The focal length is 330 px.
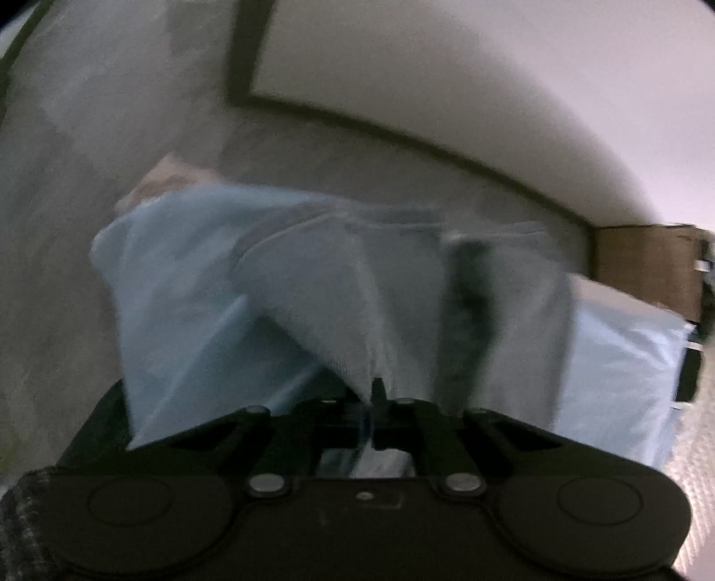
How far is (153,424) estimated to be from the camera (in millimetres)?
192

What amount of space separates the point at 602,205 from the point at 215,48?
1.37 m

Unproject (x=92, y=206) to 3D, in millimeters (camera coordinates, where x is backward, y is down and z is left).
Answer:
(-542, -228, 635)

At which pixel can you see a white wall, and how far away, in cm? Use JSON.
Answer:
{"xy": [447, 67], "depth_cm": 49.6}

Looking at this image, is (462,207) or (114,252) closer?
(114,252)

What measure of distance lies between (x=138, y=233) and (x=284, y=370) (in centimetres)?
15.3

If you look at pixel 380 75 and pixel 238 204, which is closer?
pixel 238 204

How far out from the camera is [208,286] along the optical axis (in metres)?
0.21

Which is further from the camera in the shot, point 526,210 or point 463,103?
point 526,210

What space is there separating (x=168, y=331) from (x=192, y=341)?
2.0cm

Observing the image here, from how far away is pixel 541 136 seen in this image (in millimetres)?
665

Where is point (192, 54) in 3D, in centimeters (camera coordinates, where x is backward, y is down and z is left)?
(-59.9, -66.9, 46.7)

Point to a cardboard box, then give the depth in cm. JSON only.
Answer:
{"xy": [648, 268], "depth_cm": 100.5}

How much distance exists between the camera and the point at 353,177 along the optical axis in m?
0.82

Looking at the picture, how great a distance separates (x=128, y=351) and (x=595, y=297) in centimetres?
60.2

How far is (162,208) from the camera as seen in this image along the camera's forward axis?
8.08 inches

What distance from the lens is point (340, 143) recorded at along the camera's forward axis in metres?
0.80

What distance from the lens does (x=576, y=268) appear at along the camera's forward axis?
1.24m

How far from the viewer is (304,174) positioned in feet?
2.52
